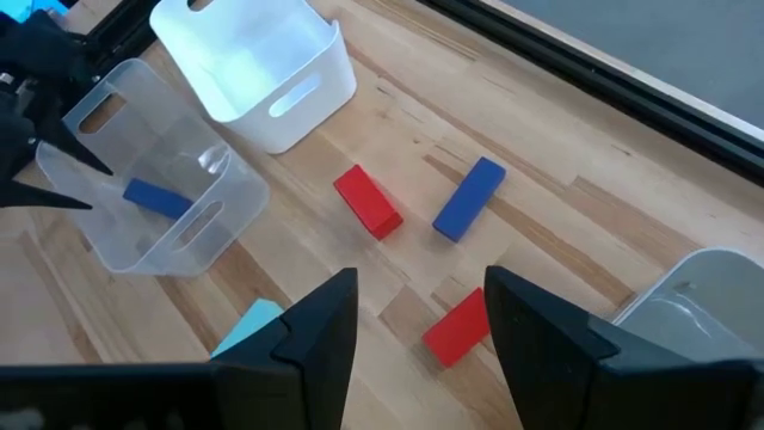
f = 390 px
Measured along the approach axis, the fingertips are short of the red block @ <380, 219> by 0.21 metres.
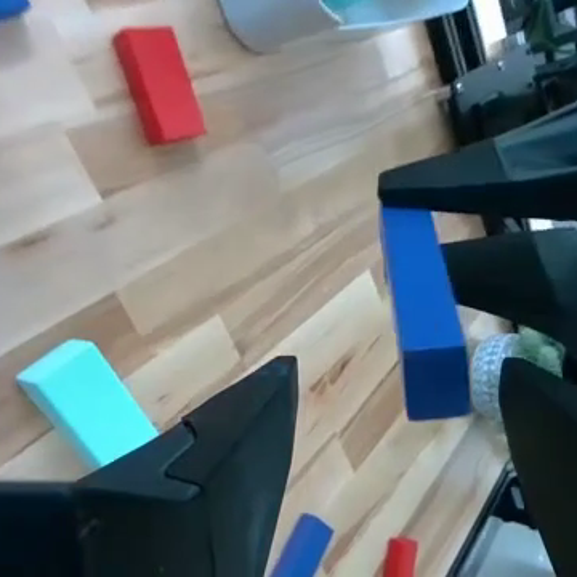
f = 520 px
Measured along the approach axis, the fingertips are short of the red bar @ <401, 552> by 0.25 metres.
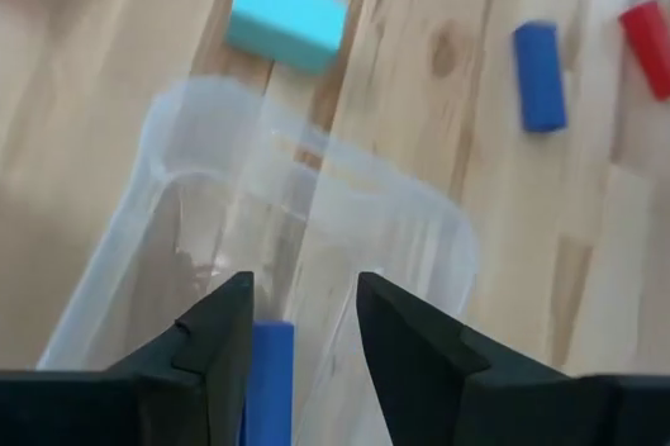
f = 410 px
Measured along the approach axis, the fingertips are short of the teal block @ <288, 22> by 0.14 metres.
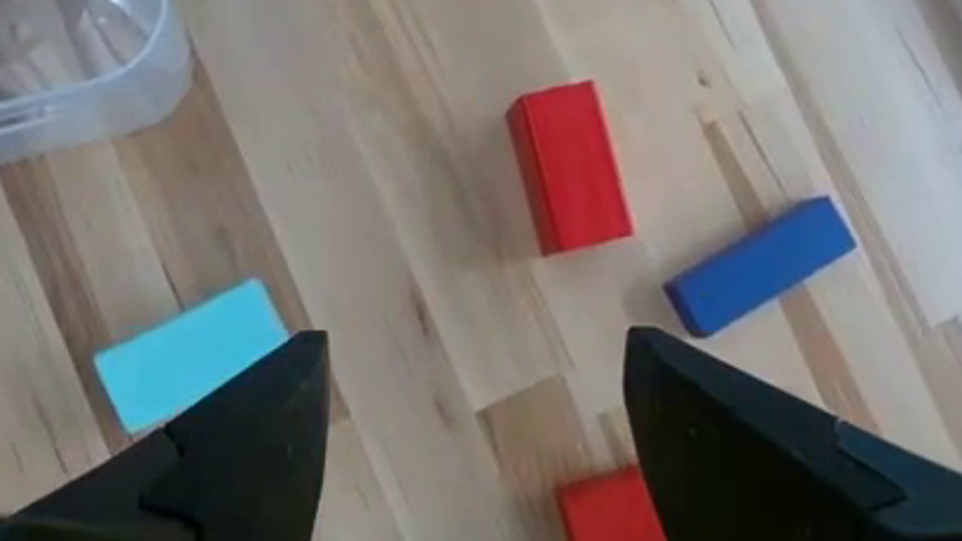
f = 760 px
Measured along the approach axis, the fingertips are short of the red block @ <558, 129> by 0.18 metres.
